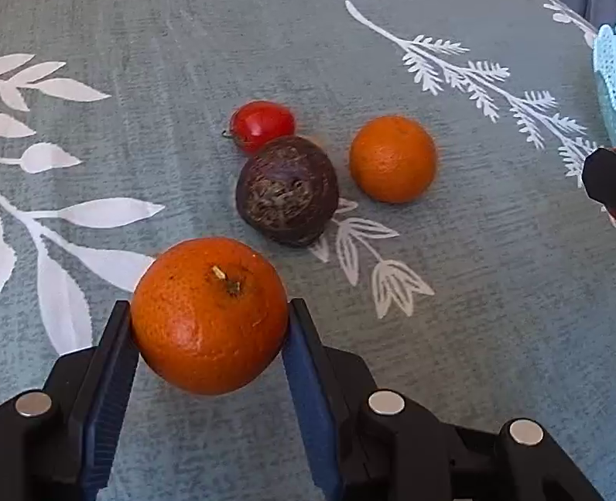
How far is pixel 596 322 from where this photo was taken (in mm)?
194

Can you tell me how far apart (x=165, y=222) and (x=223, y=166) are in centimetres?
4.0

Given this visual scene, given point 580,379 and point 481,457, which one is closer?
point 481,457

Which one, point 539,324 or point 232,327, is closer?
point 232,327

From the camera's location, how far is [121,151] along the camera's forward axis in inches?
7.78

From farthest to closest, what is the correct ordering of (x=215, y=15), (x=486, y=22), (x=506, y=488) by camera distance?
1. (x=486, y=22)
2. (x=215, y=15)
3. (x=506, y=488)

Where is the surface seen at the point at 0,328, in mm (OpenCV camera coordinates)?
(-104, 30, 138)

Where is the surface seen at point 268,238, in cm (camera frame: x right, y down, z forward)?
(-1.6, -0.5, 18.7)

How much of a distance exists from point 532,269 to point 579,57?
27.1 cm

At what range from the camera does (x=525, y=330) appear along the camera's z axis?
0.184m

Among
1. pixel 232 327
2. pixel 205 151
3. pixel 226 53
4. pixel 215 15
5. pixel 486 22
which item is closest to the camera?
pixel 232 327

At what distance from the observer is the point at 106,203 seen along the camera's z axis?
0.180 m

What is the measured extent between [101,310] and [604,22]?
1648mm

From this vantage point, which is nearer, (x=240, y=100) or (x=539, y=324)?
(x=539, y=324)

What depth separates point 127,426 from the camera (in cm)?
13.2

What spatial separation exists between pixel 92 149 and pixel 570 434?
23.7 cm

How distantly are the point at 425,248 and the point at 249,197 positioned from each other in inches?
3.12

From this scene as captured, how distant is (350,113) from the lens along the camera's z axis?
0.243 metres

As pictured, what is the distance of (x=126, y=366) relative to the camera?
97mm

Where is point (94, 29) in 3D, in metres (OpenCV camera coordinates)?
(-0.126, -0.134, 0.246)

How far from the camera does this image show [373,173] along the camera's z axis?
0.195m

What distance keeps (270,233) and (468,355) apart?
0.294ft

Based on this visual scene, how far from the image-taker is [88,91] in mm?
214
